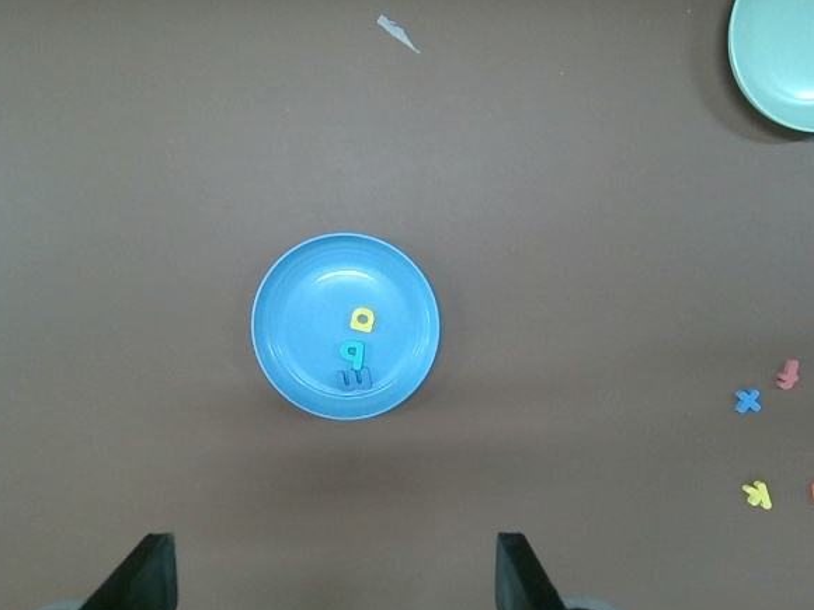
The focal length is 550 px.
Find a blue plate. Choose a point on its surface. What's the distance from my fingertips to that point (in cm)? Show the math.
Where the fingertips would meet: at (337, 545), depth ≈ 16.4 cm
Blue plate: at (344, 309), depth ≈ 58.3 cm
Forward = object depth − fingertip depth = 58.3 − 16.4 = 41.9 cm
Right of the fingertips ≈ -1.9 cm
Down from the fingertips ≈ -9.5 cm
Total distance = √(forward² + right² + down²) = √(41.9² + (-1.9)² + (-9.5)²) = 43.0 cm
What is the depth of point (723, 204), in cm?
57.0
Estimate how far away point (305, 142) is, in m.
0.57
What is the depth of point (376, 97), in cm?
56.1
